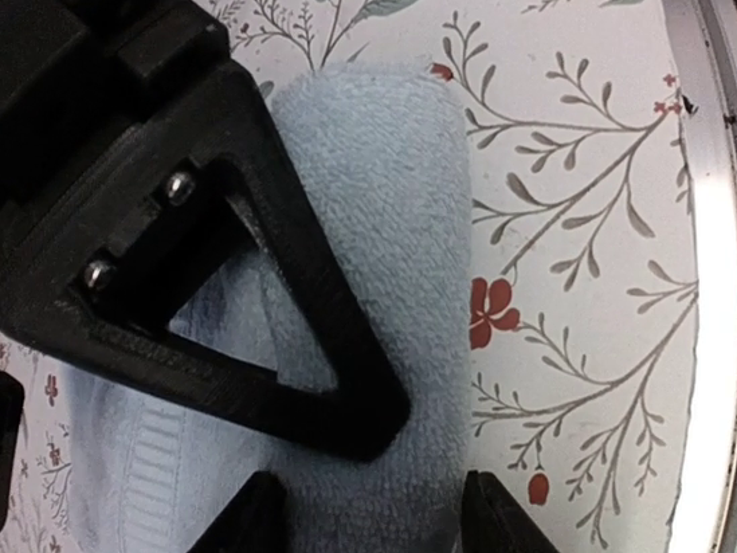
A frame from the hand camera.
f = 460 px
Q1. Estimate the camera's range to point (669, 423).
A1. 0.092 m.

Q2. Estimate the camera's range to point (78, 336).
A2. 0.065 m.

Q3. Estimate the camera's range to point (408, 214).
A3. 0.102 m.

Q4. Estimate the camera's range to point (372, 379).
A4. 0.089 m.

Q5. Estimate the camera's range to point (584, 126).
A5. 0.115 m.

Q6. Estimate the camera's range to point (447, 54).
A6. 0.139 m.

